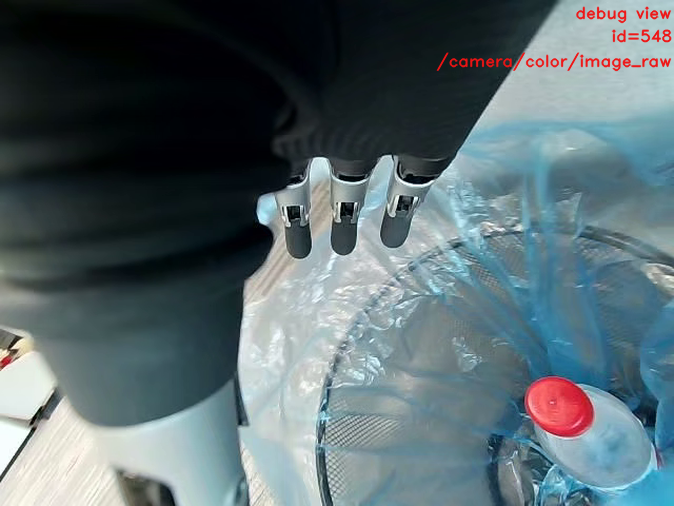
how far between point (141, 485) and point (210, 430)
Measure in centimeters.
1.8 centimetres
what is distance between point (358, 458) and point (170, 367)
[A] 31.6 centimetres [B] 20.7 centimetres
B
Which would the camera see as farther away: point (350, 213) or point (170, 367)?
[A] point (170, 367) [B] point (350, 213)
B
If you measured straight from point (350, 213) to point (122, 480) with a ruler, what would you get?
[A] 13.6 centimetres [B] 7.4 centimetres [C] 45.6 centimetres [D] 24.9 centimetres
A
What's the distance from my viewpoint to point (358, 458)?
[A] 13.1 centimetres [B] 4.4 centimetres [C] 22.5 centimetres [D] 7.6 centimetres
C
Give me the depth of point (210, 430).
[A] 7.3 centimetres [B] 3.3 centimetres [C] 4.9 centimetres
A
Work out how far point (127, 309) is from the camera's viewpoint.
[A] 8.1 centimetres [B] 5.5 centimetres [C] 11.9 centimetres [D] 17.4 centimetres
B
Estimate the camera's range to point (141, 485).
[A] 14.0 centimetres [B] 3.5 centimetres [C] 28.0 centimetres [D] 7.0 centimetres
D
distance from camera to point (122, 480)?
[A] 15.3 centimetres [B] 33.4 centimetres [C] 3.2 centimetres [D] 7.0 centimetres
D
